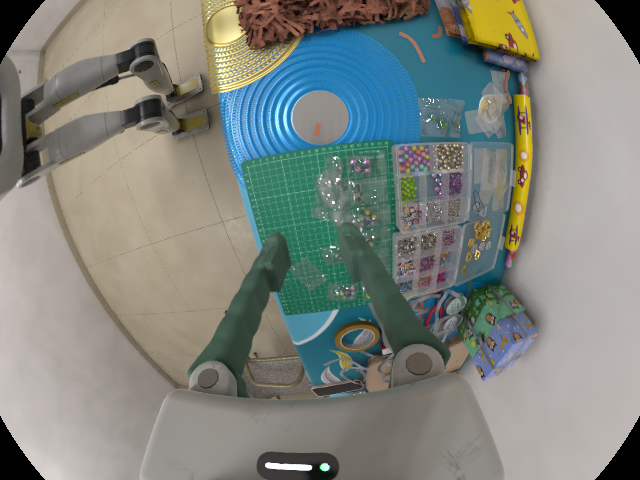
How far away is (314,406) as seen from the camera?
1.82 inches

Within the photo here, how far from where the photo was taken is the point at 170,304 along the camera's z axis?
4.625 feet

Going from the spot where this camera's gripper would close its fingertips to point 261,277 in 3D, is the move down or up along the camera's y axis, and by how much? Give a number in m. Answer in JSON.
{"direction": "down", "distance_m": 0.018}

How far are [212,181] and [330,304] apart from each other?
942 millimetres

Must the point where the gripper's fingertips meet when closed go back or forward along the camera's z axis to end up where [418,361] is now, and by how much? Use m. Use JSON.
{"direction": "back", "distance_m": 0.116}

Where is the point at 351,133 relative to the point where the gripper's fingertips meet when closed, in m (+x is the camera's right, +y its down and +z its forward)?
(0.049, -0.153, 0.102)

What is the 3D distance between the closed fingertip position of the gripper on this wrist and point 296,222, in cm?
16.3

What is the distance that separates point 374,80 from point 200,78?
1.00m

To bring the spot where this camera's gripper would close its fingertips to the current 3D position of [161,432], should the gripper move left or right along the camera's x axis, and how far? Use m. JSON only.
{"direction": "left", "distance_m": 0.041}

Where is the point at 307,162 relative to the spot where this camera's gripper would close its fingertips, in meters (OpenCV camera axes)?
(-0.012, -0.113, 0.116)

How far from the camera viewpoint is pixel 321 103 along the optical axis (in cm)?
25.8

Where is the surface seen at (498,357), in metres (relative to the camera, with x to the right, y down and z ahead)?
(0.354, 0.233, 0.290)

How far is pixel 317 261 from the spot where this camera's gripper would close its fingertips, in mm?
192

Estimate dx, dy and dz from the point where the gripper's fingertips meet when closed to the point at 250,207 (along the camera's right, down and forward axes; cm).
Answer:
(-10.2, -5.5, 14.7)

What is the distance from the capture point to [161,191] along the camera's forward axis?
1022 mm

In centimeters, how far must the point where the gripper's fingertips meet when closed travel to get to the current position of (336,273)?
21.1

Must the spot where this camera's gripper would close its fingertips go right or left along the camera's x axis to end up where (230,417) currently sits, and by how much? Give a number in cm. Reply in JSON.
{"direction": "left", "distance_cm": 1.9}

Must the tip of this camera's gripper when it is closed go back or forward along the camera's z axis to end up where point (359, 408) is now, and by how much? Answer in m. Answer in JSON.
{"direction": "back", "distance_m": 0.133}

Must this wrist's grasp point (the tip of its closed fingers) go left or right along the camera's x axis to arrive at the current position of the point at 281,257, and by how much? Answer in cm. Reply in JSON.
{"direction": "left", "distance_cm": 2.3}

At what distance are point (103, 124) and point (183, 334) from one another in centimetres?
181.8
